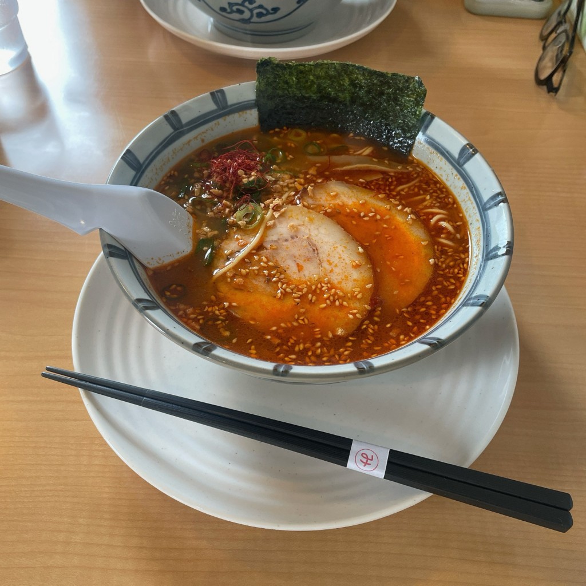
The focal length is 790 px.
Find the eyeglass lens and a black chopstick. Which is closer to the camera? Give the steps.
Eyeglass lens: pixel (554, 57), depth ≈ 53.9 cm
Black chopstick: pixel (337, 452), depth ≈ 33.4 cm
Compare the depths: 33.4 < 53.9
Answer: black chopstick
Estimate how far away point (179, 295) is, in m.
0.38
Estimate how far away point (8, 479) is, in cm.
35.5
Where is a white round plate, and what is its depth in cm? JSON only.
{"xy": [273, 474], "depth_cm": 34.4}
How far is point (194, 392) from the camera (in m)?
0.37
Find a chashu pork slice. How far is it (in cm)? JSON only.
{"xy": [299, 278], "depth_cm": 39.8}
